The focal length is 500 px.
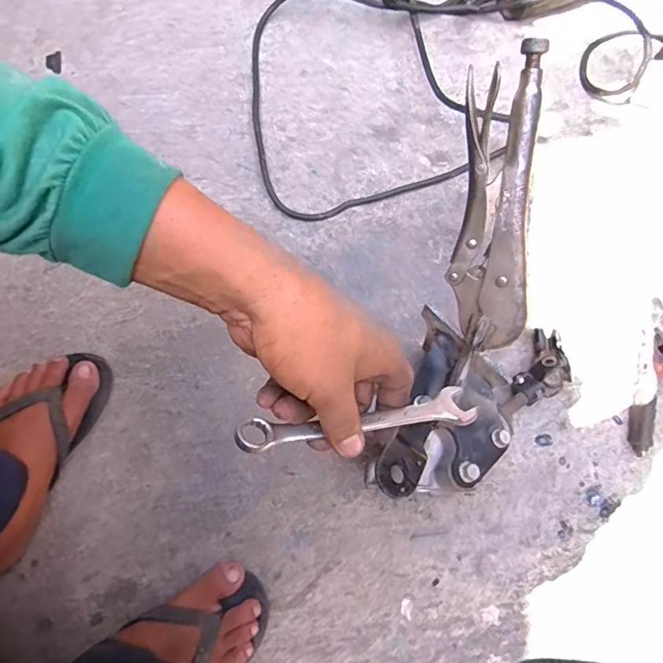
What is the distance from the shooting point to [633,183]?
678 mm

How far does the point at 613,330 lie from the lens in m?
0.606

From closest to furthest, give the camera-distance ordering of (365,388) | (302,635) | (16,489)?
(365,388)
(16,489)
(302,635)

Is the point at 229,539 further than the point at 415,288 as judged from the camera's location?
No

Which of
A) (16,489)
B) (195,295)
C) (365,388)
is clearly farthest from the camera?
(16,489)

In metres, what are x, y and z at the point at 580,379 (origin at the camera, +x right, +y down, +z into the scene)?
(0.299, 0.057, 0.600)

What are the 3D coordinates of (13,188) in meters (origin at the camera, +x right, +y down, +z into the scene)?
(-0.140, -0.063, 0.219)

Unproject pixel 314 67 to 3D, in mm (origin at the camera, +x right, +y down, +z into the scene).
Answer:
(-24, -368, 696)

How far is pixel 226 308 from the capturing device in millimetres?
263

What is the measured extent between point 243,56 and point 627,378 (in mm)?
656

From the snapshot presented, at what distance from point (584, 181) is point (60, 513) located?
77.0cm

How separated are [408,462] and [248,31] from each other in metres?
0.637

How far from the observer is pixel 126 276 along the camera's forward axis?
0.258 m

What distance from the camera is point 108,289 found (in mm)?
611

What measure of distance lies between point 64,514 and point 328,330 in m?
0.473

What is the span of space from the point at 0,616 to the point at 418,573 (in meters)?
0.455

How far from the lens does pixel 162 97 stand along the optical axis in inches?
26.87

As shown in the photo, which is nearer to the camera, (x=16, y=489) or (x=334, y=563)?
(x=16, y=489)

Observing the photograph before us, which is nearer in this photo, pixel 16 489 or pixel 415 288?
pixel 16 489

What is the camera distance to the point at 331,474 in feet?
1.841

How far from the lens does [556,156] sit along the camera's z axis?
674 mm

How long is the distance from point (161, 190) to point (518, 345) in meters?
0.490

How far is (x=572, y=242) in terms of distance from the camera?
2.113 ft
